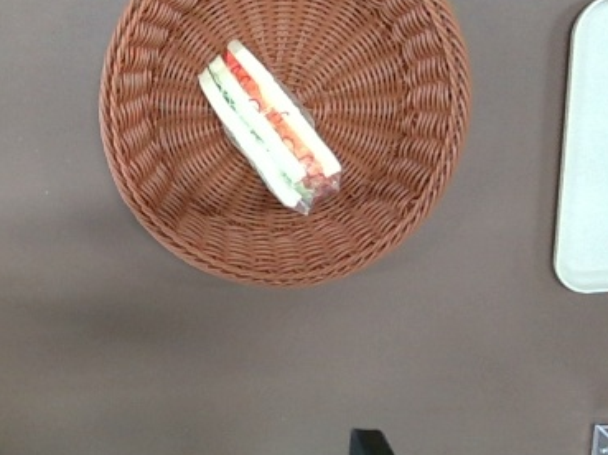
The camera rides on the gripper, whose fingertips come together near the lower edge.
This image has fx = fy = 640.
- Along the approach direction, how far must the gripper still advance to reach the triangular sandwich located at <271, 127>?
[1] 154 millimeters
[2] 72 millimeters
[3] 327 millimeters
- [3]
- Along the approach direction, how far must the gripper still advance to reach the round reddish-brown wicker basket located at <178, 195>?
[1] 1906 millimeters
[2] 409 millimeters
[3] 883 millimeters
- [2]
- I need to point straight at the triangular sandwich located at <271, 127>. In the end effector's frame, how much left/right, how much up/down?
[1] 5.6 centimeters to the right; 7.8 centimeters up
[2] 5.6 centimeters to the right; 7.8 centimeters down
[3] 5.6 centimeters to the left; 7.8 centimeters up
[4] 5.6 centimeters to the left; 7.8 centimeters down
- [1]
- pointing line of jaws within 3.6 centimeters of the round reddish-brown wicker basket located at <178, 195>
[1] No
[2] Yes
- [2]
